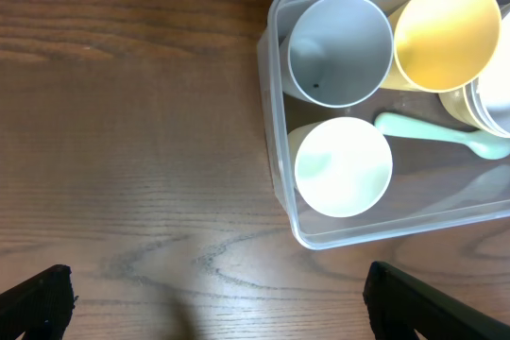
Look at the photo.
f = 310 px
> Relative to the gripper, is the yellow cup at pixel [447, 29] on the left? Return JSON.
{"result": false}
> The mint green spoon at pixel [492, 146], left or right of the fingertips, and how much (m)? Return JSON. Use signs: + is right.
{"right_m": 0.288}
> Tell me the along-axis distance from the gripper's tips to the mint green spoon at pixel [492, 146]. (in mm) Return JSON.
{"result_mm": 222}
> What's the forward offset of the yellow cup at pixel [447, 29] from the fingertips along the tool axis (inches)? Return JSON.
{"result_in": 7.4}
